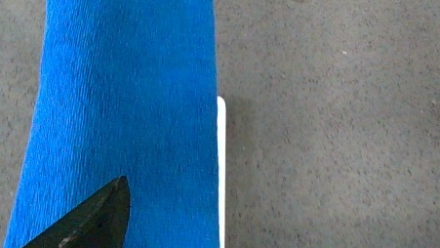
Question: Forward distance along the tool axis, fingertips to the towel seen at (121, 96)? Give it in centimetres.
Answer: Approximately 12.1 cm

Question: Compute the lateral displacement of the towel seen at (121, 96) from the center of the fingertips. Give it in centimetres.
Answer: Left by 8.2 cm

